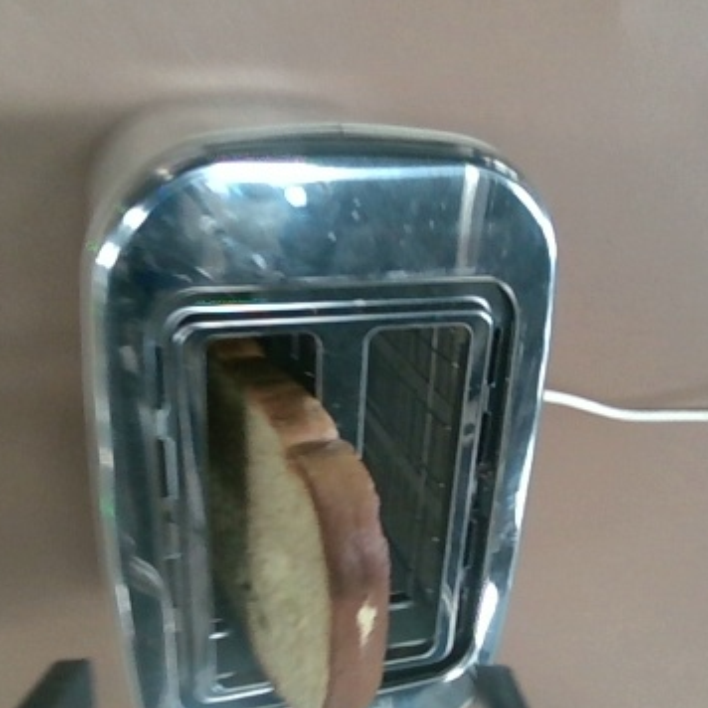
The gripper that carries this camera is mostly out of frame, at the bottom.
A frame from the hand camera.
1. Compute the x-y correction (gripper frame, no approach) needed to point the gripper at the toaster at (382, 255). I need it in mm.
24mm right, 99mm up
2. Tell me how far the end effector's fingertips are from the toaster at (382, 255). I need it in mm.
130mm
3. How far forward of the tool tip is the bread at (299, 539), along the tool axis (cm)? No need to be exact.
6cm
